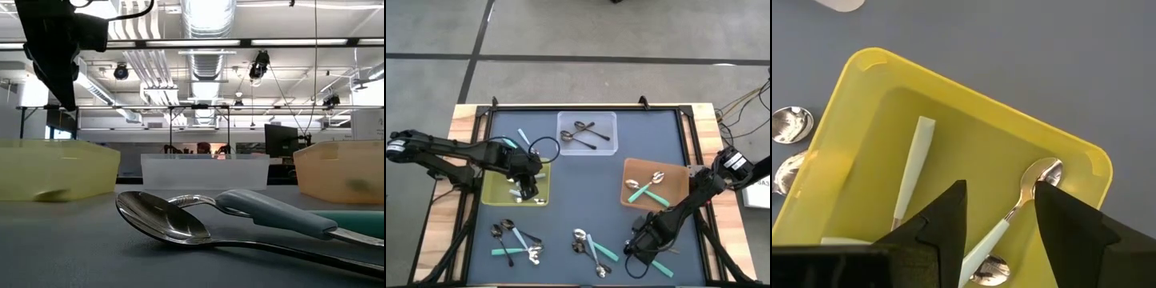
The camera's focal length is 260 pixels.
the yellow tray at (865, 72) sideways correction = left by 8.6 centimetres
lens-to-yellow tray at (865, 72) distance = 17.2 centimetres
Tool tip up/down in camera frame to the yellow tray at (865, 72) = up
